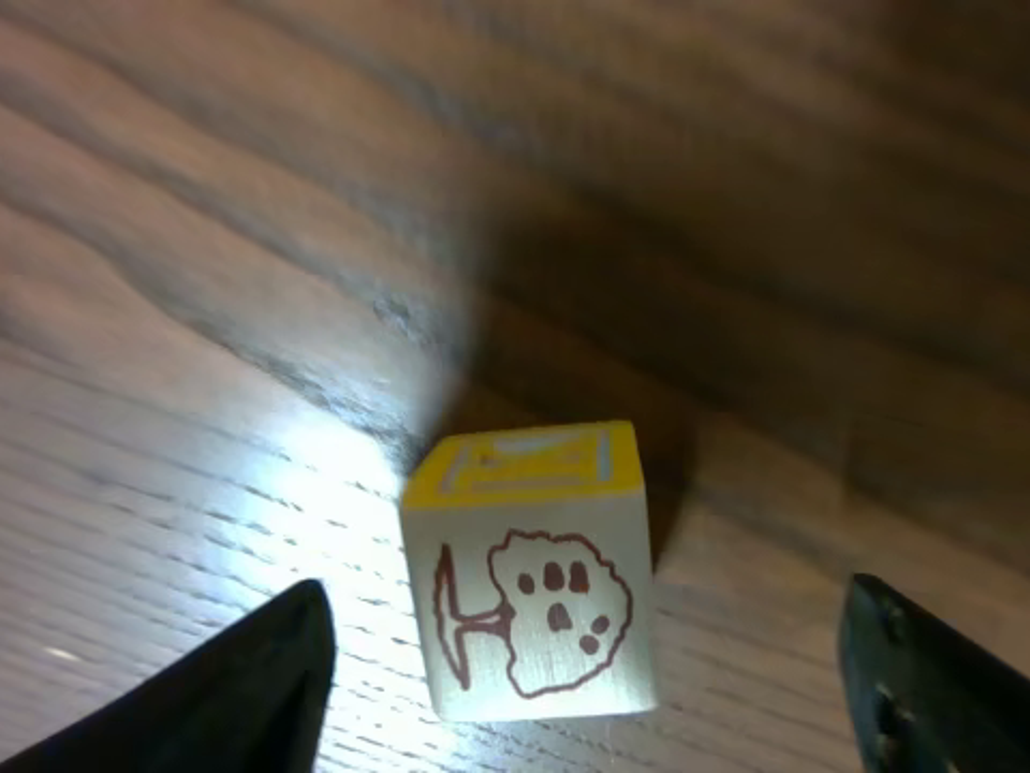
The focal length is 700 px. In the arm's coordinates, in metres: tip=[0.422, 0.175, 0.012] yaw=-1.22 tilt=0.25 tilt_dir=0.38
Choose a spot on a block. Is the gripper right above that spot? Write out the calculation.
Block: at (524, 501)
Going straight down, the gripper lands at: (571, 639)
Error right in the picture ≈ -0.006 m
Error up in the picture ≈ 0.022 m
Picture right, in the arm's axes = (cos(yaw), sin(yaw)) = (cos(-1.22), sin(-1.22)) = (0.344, -0.939)
Picture up, in the arm's axes = (-sin(yaw), cos(yaw)) = (0.939, 0.344)
Move = error right × picture right + error up × picture up = -0.006 × (0.344, -0.939) + 0.022 × (0.939, 0.344) = (0.019, 0.013) m
Goal = tip + move = (0.422, 0.175) + (0.019, 0.013) = (0.441, 0.188) m
Distance to move = √(0.019² + 0.013²) = 0.023 m
Lined up (within 0.02 m)? 0.023 ≥ 0.02, so no
